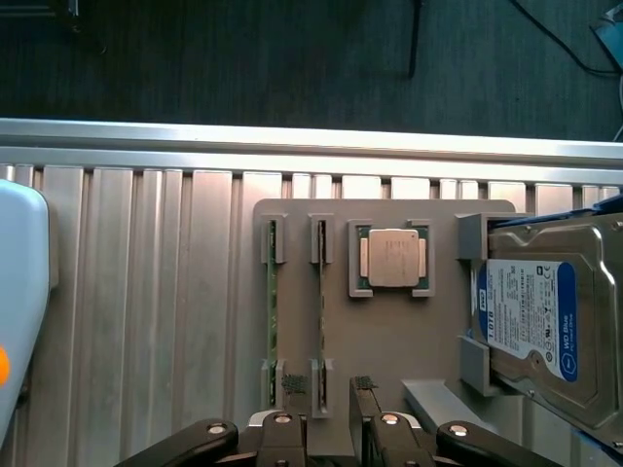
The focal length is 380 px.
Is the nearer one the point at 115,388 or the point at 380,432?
the point at 380,432

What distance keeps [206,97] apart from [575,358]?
1178 mm

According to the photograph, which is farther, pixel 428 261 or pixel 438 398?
pixel 428 261

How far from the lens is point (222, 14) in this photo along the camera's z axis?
3.880 ft

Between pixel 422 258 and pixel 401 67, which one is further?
pixel 401 67

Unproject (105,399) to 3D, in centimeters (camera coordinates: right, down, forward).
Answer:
(-16.1, 12.7, 29.7)

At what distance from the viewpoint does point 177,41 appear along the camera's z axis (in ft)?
3.84

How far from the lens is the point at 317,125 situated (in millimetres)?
1171

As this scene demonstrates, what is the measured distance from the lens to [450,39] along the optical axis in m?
1.21

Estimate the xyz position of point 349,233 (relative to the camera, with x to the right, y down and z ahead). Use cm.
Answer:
(3.0, -0.4, 29.0)

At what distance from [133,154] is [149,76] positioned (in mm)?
1013

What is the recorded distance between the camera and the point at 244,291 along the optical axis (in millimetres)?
303

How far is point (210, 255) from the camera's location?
0.30m

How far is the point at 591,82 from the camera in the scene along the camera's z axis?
1228 millimetres

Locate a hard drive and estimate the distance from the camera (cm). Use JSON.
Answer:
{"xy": [545, 322], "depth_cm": 20.5}

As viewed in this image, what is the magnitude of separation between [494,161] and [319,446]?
26.9cm

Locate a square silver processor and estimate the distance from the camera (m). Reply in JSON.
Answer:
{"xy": [391, 257], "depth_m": 0.286}

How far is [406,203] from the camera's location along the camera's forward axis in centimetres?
30.4

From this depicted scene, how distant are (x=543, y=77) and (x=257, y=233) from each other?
1.32m
